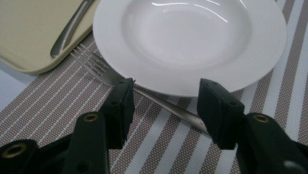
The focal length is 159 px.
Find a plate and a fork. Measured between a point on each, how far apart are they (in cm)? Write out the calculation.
Plate: at (189, 43), depth ≈ 20.2 cm
Fork: at (109, 76), depth ≈ 18.5 cm
Difference in the image plane ≈ 10.6 cm
Depth difference = 20.2 - 18.5 = 1.7 cm
Total distance = √(difference in the image plane² + depth difference²) = √(10.6² + 1.7²) = 10.7 cm
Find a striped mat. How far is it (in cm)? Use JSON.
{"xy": [43, 108], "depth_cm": 17.1}
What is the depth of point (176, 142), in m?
0.151
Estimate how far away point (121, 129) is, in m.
0.075
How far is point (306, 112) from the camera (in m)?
0.161
